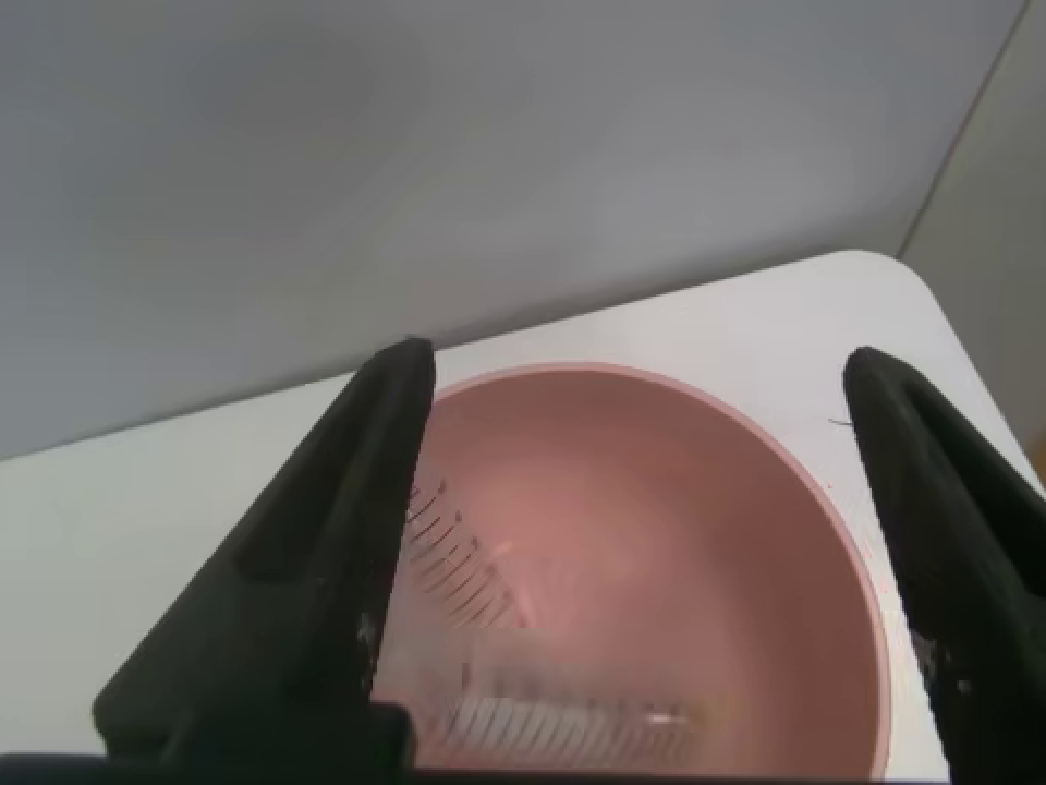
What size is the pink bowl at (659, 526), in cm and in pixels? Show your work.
Actual span ≈ 13.1 cm
Opposite edges: (478, 378), (886, 742)
Apparent span = √((886 - 478)² + (742 - 378)²) = 547 px
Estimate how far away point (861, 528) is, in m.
0.244
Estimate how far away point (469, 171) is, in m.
0.216
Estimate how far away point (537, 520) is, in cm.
22.4
